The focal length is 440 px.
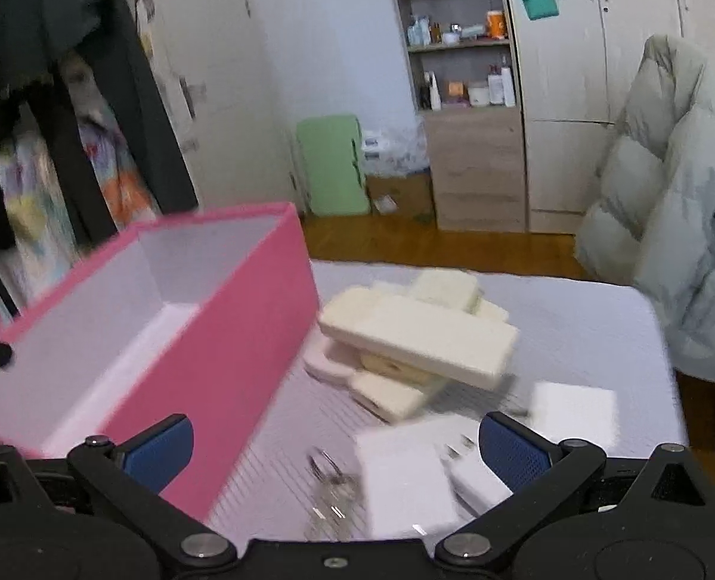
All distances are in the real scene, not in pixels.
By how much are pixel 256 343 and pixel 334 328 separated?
0.06m

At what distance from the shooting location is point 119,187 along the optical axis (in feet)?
3.51

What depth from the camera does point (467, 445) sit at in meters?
0.25

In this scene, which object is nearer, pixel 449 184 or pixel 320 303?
pixel 320 303

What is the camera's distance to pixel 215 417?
0.25m

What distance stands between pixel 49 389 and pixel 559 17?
1934mm

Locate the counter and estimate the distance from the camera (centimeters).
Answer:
(591, 321), 33.9 centimeters

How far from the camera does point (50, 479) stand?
0.07 metres

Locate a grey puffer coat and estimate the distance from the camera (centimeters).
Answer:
(698, 238), 56.3 centimeters

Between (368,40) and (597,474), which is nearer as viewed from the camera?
(597,474)

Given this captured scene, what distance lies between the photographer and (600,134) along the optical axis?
62.77 inches

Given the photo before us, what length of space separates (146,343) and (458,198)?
5.967 feet

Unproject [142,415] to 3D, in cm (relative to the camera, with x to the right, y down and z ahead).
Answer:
(-10.6, 6.2, 19.6)

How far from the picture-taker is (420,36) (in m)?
1.74

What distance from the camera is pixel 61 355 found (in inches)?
13.29

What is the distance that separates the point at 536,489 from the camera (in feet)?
0.23

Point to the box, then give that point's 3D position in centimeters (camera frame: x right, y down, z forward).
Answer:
[232, 357], at (-8.0, 4.3, 27.5)

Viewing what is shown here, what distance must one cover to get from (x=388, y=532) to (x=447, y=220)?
202.0 cm

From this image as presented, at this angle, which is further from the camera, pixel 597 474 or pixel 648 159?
pixel 648 159

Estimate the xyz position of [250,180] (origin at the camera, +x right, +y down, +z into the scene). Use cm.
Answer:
(-53.1, -55.7, 214.4)
